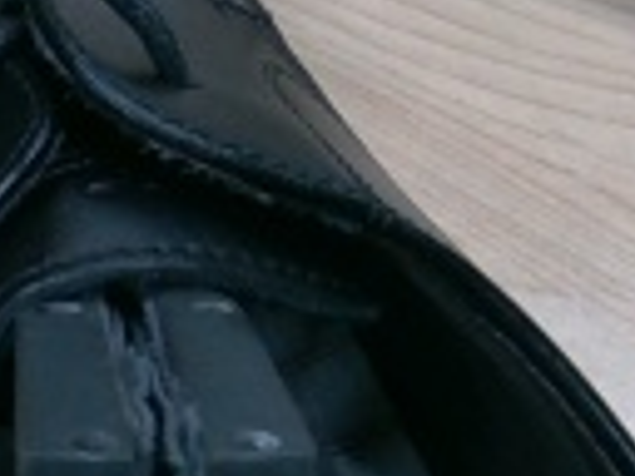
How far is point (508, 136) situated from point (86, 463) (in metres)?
0.161

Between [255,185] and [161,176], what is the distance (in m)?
0.011

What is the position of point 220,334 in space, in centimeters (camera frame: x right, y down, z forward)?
(-0.9, 0.9, 9.7)

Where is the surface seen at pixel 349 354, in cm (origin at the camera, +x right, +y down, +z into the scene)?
(0.3, 1.3, 12.5)

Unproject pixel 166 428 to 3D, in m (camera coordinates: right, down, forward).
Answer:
(-0.012, 0.015, 0.085)

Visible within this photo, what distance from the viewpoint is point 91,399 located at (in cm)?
8.4

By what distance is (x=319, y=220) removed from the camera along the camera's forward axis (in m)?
0.118

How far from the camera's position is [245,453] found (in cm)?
8.0

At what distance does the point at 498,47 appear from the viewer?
23.5 centimetres

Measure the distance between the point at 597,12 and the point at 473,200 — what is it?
50mm

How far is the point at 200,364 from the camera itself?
0.298 feet

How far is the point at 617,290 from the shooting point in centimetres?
21.4

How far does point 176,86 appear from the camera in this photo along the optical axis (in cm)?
12.3

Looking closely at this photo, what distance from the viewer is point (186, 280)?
10.8 centimetres

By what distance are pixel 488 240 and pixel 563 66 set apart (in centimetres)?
4.1

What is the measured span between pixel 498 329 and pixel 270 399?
1.35 inches

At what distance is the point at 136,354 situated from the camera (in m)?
0.096

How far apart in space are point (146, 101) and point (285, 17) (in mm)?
124
